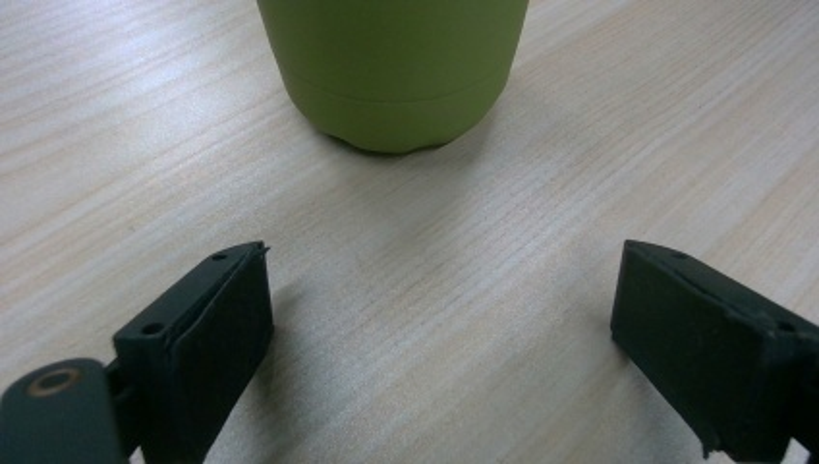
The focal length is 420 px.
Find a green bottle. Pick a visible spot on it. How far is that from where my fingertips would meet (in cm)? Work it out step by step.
Where the fingertips would meet: at (445, 260), depth ≈ 11.4 cm
Green bottle: at (395, 72), depth ≈ 9.6 cm
Forward = object depth - fingertip depth = 9.6 - 11.4 = -1.8 cm
Right of the fingertips ≈ -1.3 cm
Down from the fingertips ≈ -4.4 cm
Straight-line distance = √(forward² + right² + down²) = √((-1.8)² + (-1.3)² + (-4.4)²) = 4.9 cm
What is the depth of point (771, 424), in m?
0.060
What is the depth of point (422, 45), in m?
0.090
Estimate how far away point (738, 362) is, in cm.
6.1
